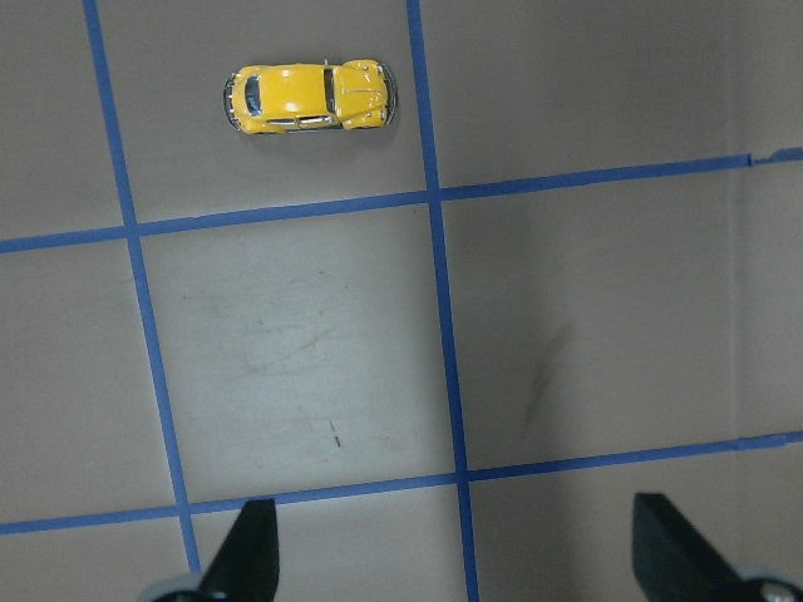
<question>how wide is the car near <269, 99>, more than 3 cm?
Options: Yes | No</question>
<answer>Yes</answer>
